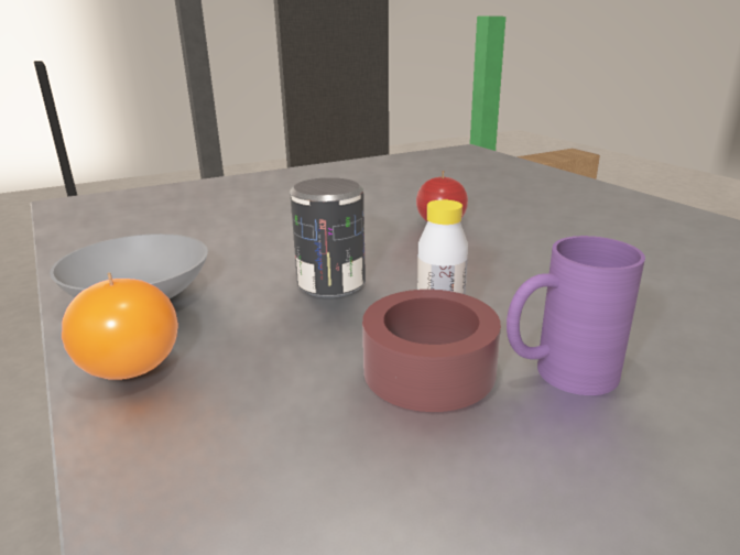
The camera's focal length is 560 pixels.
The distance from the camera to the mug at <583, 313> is 39.9 cm.
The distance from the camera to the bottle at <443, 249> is 47.7 cm.
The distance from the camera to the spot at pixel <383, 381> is 42.1 cm.
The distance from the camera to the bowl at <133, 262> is 63.9 cm.
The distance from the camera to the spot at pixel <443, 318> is 48.2 cm.
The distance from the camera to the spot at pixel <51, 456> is 173.5 cm.
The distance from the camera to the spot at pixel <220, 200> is 90.1 cm.
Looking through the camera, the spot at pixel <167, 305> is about 45.8 cm away.
